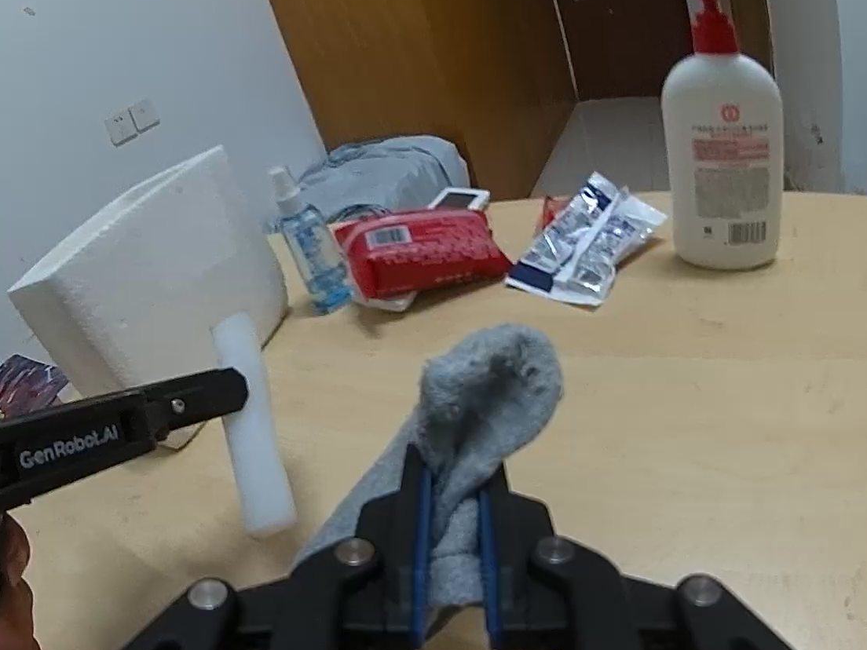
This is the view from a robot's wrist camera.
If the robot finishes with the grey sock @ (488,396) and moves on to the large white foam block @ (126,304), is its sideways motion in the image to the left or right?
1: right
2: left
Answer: 2: left
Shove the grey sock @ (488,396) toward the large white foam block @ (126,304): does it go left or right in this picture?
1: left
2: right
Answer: 1: left
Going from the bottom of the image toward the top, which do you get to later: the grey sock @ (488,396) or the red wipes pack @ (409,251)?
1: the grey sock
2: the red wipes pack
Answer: 2: the red wipes pack
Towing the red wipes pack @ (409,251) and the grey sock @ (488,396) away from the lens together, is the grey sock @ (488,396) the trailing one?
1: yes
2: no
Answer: 1: yes
